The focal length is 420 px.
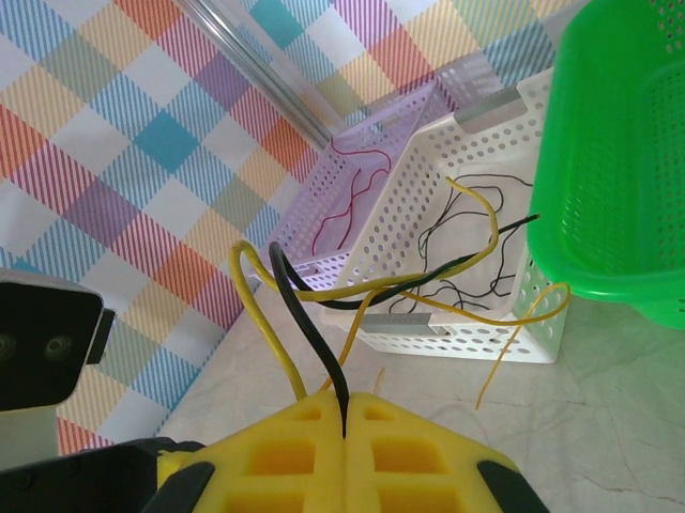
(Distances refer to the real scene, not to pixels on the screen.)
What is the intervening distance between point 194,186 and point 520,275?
2.223ft

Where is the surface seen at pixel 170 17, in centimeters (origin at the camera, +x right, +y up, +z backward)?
(-31.4, 45.4, -78.5)

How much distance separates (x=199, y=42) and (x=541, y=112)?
66.7 centimetres

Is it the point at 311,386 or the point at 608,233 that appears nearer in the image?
the point at 608,233

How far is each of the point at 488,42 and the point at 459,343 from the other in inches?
17.96

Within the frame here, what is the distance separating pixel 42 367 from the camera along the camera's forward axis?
0.454 feet

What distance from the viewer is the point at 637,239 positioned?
1.039 feet

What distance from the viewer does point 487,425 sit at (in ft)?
1.03

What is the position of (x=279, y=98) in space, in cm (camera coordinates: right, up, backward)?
(-12.2, 33.8, -88.9)

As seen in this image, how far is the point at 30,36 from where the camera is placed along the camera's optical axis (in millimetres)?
665

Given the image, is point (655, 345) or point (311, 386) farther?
point (311, 386)

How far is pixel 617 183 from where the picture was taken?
1.112ft

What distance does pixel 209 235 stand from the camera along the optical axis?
821 mm

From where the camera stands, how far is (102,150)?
71.9cm

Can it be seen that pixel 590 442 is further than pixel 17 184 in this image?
No

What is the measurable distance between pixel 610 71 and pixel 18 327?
0.50m

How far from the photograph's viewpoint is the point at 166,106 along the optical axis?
779 mm
